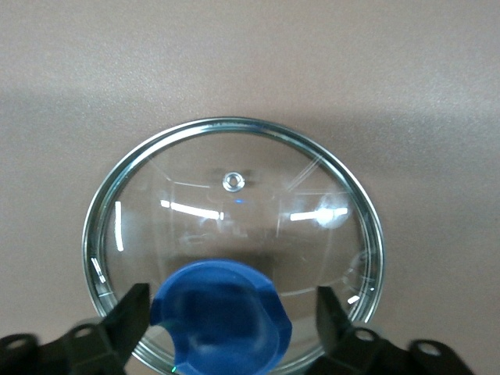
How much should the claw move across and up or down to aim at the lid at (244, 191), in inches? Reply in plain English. That's 0.2 inches to the right and 2.4 inches up.
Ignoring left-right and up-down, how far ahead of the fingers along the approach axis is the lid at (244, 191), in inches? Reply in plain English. 0.4 inches along the approach axis.
